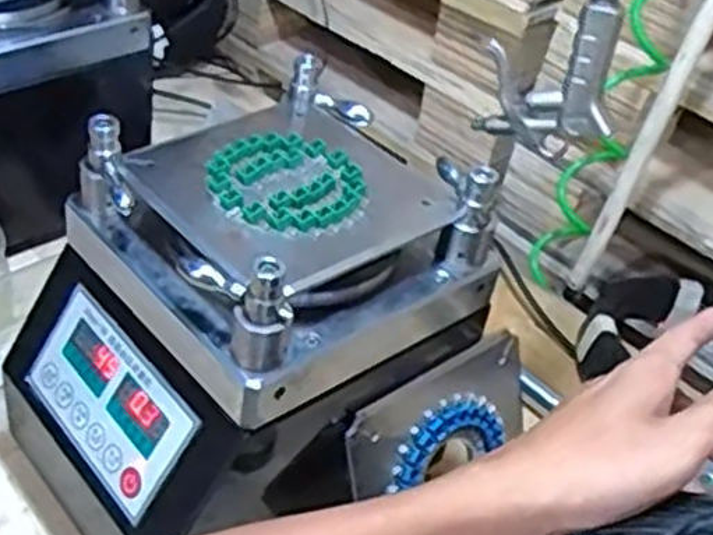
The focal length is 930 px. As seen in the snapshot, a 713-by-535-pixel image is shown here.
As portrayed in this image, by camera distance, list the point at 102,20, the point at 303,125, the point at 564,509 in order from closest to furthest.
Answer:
the point at 564,509, the point at 303,125, the point at 102,20

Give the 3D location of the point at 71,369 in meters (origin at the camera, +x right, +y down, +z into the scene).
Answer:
(-0.201, 0.072, 0.638)

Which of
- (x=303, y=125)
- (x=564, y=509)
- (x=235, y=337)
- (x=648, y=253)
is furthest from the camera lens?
(x=648, y=253)

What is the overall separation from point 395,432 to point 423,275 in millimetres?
110

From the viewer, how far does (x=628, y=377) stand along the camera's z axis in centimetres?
43.6

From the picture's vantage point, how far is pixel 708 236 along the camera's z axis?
0.98m

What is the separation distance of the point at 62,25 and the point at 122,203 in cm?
34.4

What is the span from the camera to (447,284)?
62.4 centimetres

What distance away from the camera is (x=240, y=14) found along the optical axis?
4.524 feet

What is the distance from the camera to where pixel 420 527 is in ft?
1.24

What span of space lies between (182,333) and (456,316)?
0.19m

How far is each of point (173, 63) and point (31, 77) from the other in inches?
17.36

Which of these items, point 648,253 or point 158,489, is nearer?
point 158,489

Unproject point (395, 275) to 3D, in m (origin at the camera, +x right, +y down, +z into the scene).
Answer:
(0.024, 0.006, 0.611)

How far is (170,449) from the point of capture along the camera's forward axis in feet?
1.88

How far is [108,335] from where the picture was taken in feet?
2.05

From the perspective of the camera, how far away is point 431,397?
2.178 ft

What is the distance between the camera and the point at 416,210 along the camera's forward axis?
615 millimetres

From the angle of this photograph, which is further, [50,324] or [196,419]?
[50,324]

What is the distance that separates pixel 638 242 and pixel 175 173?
69.7cm

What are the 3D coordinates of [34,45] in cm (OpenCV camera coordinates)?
(-29.1, -20.1, 81.8)

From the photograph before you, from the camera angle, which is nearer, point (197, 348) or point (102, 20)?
point (197, 348)

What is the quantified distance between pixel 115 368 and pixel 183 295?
89 mm
